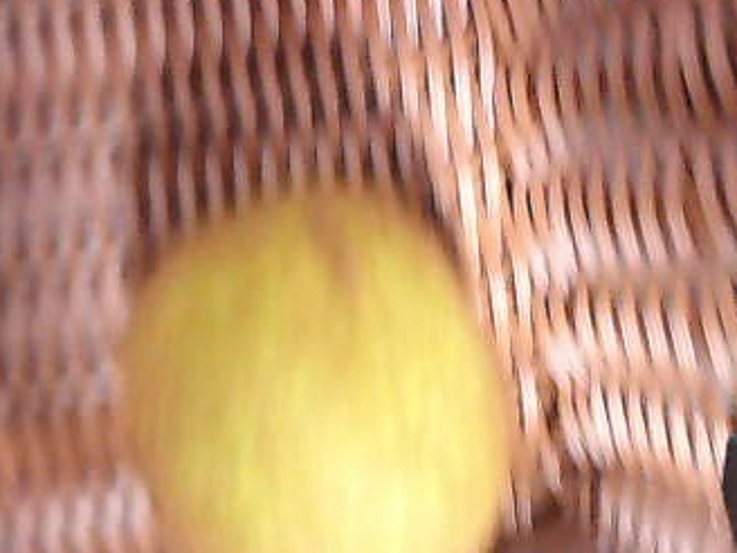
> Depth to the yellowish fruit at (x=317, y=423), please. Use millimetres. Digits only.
147
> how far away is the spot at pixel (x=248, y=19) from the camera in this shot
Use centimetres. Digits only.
18
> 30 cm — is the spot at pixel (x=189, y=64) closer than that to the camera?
Yes.
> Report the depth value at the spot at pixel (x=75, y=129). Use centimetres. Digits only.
18
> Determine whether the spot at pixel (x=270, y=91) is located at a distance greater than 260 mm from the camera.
No.
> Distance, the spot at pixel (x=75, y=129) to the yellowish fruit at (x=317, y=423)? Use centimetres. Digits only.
7
